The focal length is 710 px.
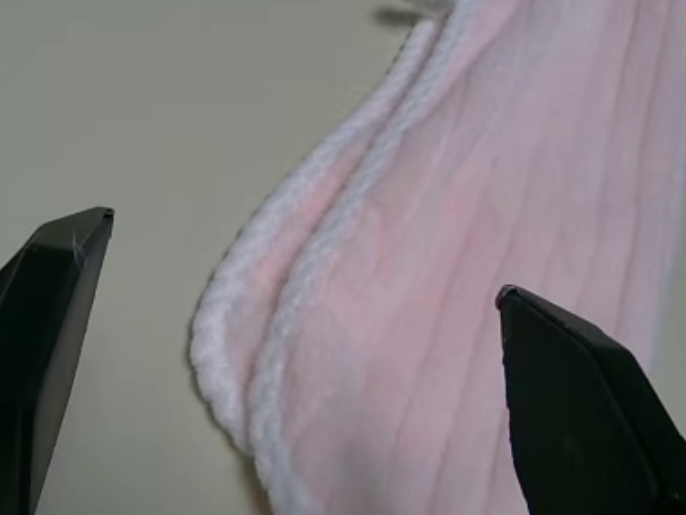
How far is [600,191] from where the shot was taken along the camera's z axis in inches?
10.01

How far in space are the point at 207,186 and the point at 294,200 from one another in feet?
0.103

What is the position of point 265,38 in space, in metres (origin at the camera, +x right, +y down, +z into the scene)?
(-0.032, -0.089, 0.286)

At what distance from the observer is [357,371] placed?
20.9cm

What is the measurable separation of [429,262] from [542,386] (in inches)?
4.53

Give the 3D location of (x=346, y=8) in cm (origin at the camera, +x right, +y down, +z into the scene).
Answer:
(0.1, -10.6, 30.1)

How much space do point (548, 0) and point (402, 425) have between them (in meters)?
0.198

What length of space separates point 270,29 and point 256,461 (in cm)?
17.9

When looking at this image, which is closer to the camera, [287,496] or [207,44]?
[287,496]

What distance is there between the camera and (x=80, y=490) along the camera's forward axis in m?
0.185

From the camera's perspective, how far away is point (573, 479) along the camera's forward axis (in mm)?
104

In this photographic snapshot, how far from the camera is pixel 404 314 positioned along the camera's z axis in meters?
0.220

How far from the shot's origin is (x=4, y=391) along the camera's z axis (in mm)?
79

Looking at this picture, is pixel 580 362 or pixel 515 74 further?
pixel 515 74

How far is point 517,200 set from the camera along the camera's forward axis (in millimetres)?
247

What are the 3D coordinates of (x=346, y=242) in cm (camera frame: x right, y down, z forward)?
(0.1, -0.5, 22.8)

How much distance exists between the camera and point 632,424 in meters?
0.094

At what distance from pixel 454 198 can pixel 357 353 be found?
0.213ft

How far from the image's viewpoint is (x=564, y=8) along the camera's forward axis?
0.304 meters

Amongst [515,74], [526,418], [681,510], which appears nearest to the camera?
[681,510]

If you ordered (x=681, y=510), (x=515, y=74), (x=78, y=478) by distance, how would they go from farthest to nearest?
(x=515, y=74) > (x=78, y=478) > (x=681, y=510)

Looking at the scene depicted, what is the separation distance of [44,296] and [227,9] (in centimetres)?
22.9
